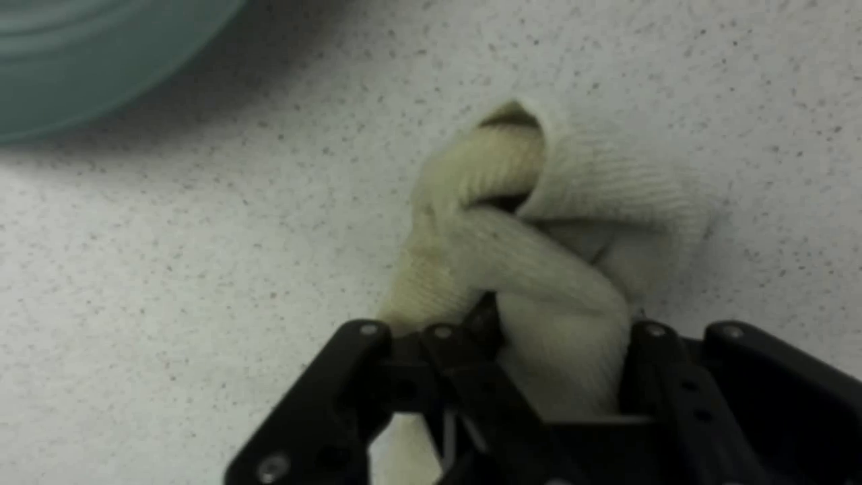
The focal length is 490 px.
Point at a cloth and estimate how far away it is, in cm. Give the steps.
Pixel: (600, 231)
Edges: (415, 188), (640, 301)
Span in pixels = √((640 - 415)² + (301 - 188)²) = 252 px
Real span ≈ 7.6 cm
Distance from the camera = focal length × real span / span in pixels = 490 × 7.6 / 252 = 14.8 cm
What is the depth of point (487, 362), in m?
0.105
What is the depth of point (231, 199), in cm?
16.5
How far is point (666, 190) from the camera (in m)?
0.126
